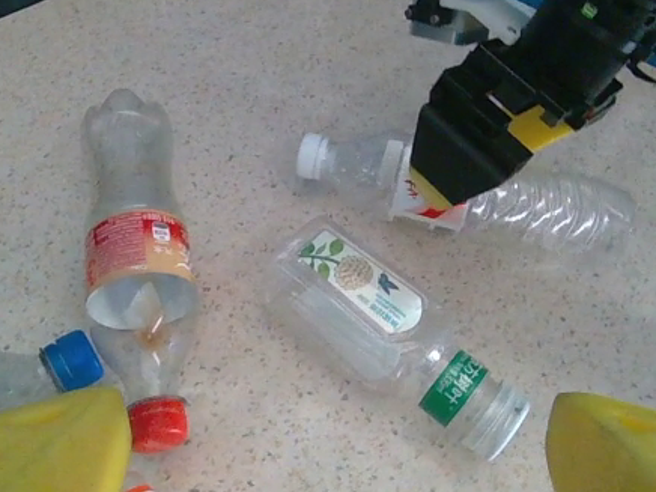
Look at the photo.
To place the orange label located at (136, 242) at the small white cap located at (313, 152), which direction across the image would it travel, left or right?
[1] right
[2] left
1
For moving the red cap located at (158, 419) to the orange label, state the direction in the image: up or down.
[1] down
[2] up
2
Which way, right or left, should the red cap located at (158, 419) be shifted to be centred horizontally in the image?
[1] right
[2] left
1
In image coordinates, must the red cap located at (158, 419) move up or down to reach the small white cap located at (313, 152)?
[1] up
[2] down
1
